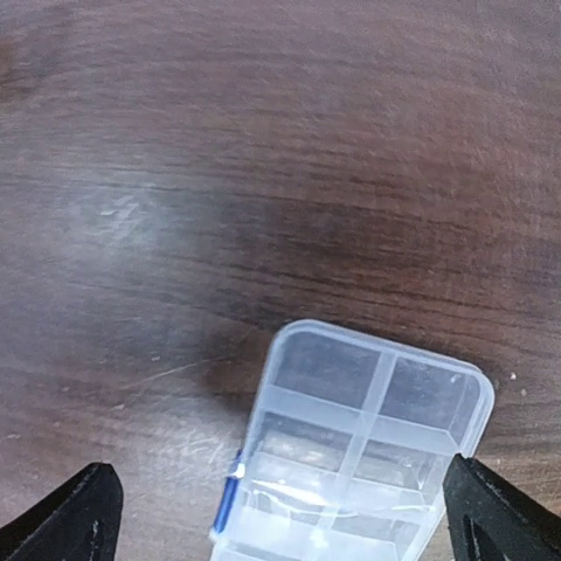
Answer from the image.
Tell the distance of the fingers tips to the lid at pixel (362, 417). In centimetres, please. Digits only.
4.0
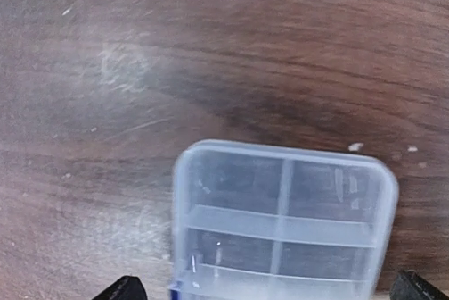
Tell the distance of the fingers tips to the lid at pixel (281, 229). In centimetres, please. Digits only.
2.5
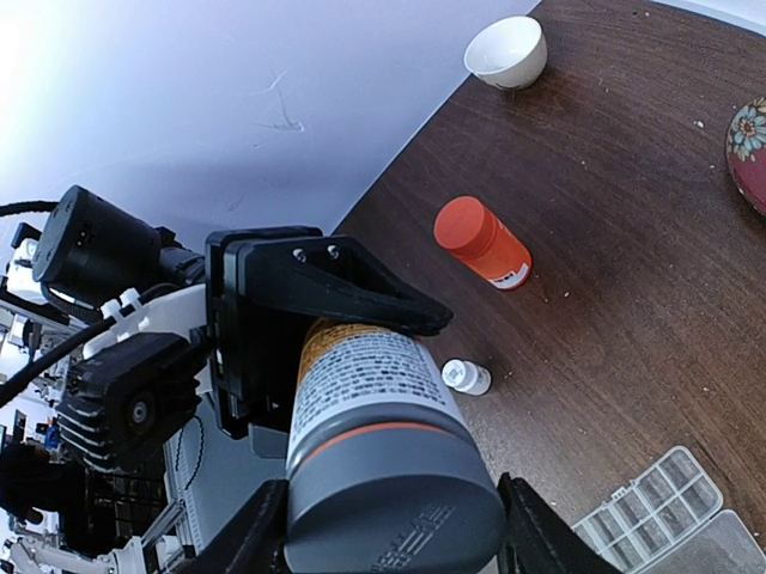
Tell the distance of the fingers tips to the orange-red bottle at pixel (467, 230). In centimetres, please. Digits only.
27.1
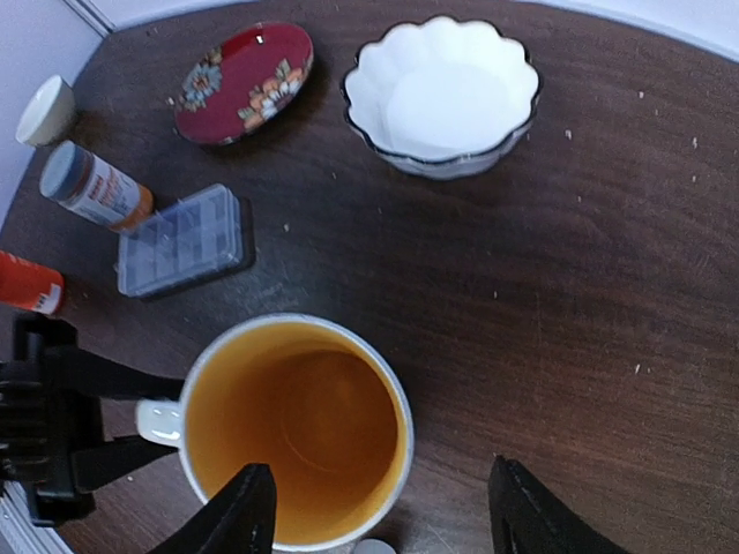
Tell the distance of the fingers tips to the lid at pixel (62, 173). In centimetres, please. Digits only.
31.9
